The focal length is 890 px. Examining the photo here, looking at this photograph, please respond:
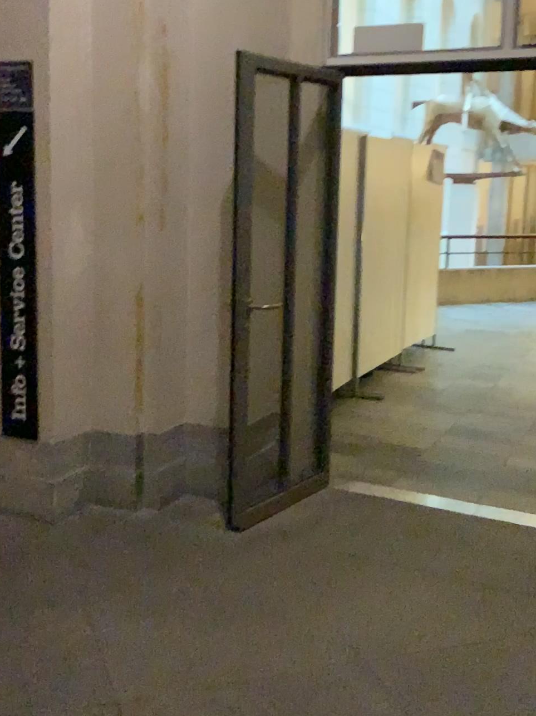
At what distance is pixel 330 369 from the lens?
488 cm

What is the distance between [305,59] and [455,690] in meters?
2.96

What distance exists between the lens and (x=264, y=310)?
4.58m

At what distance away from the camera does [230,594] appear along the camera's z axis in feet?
11.5

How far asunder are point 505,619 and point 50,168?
2.70 metres

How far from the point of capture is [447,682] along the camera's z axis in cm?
294

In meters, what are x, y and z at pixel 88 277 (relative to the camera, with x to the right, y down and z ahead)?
(-0.84, -0.38, 4.14)

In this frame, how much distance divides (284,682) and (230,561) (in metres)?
0.93

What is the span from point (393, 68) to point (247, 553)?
7.90 feet

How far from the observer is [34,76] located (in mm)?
3884

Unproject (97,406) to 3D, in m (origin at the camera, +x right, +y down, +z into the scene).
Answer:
(-0.82, 0.23, 4.26)

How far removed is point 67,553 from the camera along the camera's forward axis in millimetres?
3803

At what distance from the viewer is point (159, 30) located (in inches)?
157

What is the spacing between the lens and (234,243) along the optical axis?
14.4 feet

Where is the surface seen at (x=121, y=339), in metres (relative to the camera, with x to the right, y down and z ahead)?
(-0.70, -0.09, 4.22)

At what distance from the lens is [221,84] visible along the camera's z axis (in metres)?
4.21

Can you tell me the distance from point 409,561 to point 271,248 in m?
1.68

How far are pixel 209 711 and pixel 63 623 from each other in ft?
2.42
